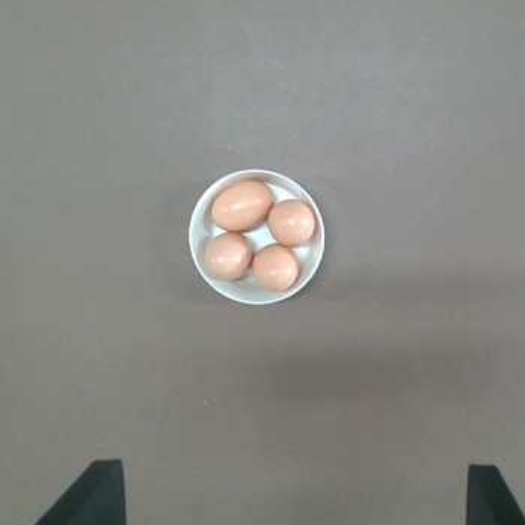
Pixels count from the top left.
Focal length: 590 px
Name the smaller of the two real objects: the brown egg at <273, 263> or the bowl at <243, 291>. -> the brown egg
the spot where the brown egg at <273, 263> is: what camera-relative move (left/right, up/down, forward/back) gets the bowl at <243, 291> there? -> 2.9 cm to the right / 2.6 cm up / 1.4 cm back
